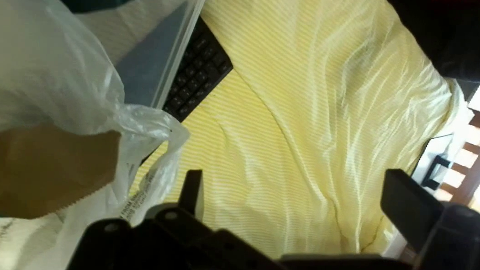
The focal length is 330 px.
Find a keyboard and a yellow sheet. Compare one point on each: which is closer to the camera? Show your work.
Keyboard: pixel (206, 66), depth ≈ 50.8 cm
Yellow sheet: pixel (332, 102), depth ≈ 74.4 cm
Comparison: 50.8 < 74.4
Closer to the camera: keyboard
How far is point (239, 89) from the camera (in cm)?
58.4
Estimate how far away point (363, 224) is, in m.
1.087
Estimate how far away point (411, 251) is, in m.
1.512
